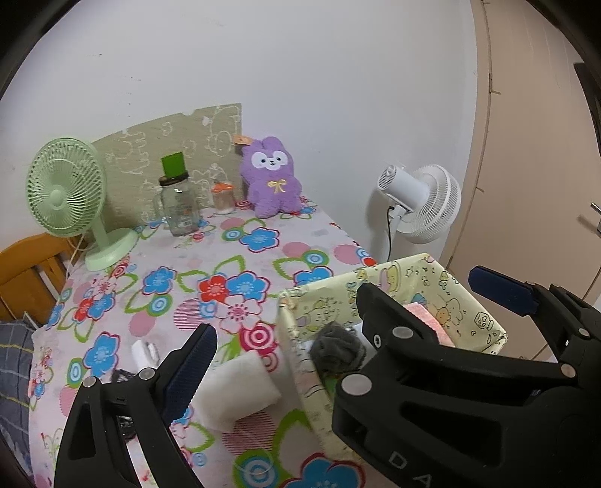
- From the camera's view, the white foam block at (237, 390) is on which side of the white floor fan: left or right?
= left
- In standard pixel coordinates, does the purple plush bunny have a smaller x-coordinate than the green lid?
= no
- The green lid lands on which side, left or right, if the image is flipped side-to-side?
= right
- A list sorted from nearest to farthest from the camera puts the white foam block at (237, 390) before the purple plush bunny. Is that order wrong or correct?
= correct
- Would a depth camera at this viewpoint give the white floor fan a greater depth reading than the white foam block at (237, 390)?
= yes
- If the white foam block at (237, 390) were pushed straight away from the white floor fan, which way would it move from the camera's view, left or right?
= left
